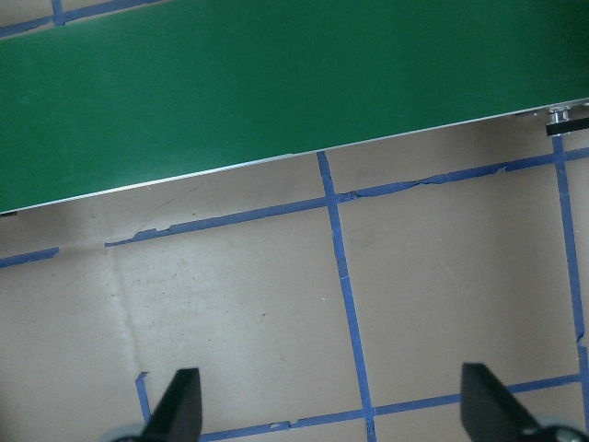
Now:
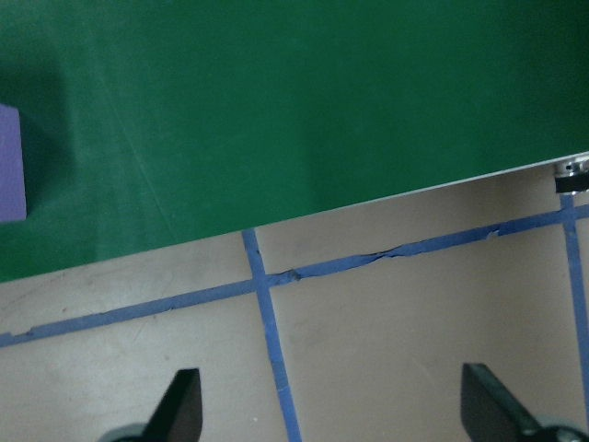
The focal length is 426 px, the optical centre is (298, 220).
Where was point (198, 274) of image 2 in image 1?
[287, 192]
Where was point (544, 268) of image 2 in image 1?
[540, 196]
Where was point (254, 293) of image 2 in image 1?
[326, 207]
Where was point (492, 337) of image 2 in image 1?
[500, 247]
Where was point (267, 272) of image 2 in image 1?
[336, 192]
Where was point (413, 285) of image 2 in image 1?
[441, 206]
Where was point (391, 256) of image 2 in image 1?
[426, 183]
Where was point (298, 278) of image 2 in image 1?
[358, 197]
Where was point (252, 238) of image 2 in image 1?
[326, 167]
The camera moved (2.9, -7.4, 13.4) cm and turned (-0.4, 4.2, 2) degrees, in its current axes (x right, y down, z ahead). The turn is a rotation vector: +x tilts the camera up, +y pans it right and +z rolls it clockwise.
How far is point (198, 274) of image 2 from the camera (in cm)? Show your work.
Same point in image 1: (287, 192)
Lens distortion: small
Without the rotation = (287, 192) rotated by (0.4, -4.2, -2) degrees = (255, 190)
Shift in y = 190 - 274 = -84 px
Pixels from centre = 190 - 220 = -30 px
Depth = (focal length · move down - pixels from centre · move ahead) / shift = (426 · (-7.4) - (-30) · 13.4) / (-84) = (-3152.4 - (-402)) / (-84) = -2750.4 / (-84) = 32.7 cm
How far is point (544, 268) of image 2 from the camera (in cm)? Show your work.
Same point in image 1: (540, 196)
Lens distortion: small
Without the rotation = (540, 196) rotated by (0.4, -4.2, -2) degrees = (499, 186)
Shift in y = 186 - 268 = -82 px
Pixels from centre = 186 - 220 = -34 px
Depth = (focal length · move down - pixels from centre · move ahead) / shift = (426 · (-7.4) - (-34) · 13.4) / (-82) = (-3152.4 - (-455.6)) / (-82) = -2696.8 / (-82) = 32.9 cm
